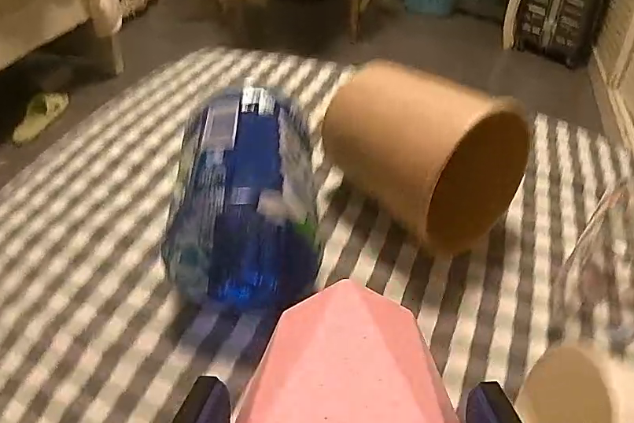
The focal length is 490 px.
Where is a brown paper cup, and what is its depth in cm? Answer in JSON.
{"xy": [438, 150], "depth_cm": 20.7}
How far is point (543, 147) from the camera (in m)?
0.353
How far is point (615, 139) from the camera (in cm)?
139.0
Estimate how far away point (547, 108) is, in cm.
161.6
